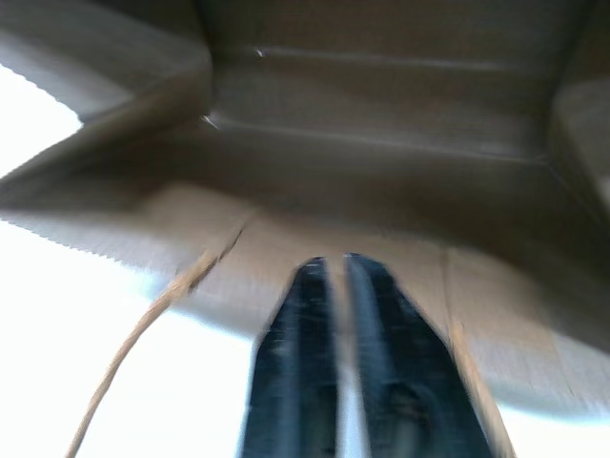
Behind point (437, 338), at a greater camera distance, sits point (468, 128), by 14.0 centimetres.
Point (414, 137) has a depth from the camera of 22.3 centimetres.
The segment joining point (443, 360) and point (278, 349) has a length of 2.8 centimetres.
